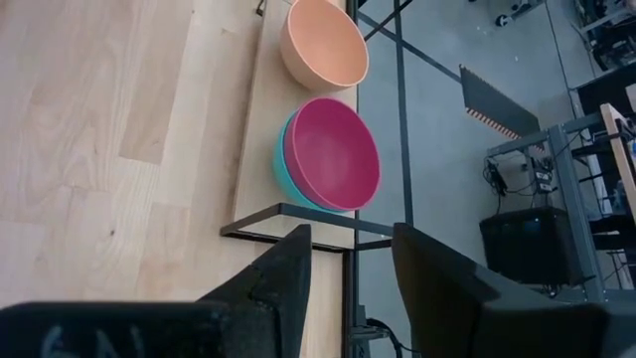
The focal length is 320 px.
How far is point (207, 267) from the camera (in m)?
0.415
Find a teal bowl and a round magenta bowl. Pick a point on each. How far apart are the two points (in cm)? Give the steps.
Teal bowl: pixel (281, 173), depth ≈ 39.4 cm
Round magenta bowl: pixel (332, 158), depth ≈ 45.9 cm
Gap in the image plane ≈ 6.8 cm
Depth gap = 45.9 − 39.4 = 6.5 cm
Distance = √(gap in the image plane² + depth gap²) = √(6.8² + 6.5²) = 9.4 cm
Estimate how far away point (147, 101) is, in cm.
42.3
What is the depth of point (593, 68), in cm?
535.5
